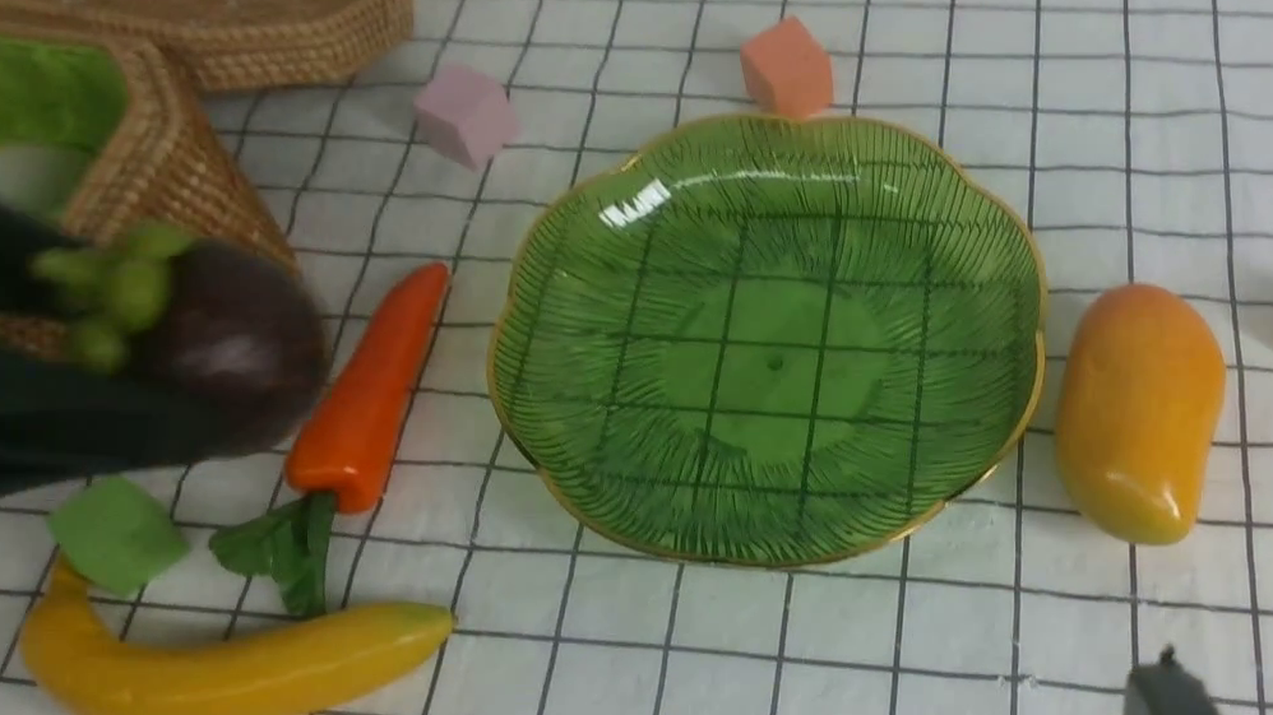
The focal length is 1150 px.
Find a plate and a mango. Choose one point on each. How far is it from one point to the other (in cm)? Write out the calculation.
Plate: pixel (765, 365), depth ≈ 54.9 cm
Mango: pixel (1140, 394), depth ≈ 46.2 cm
Offset in the image plane ≈ 15.4 cm
Depth offset = 54.9 - 46.2 = 8.7 cm
Straight-line distance = sqrt(offset in the image plane^2 + depth offset^2) = sqrt(15.4^2 + 8.7^2) = 17.7 cm
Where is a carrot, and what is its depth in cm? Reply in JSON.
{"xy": [341, 458], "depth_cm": 50.2}
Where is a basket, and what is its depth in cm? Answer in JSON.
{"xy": [255, 40], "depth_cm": 55.2}
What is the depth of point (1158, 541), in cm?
46.4
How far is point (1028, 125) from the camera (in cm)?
60.9
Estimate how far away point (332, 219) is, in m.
0.61
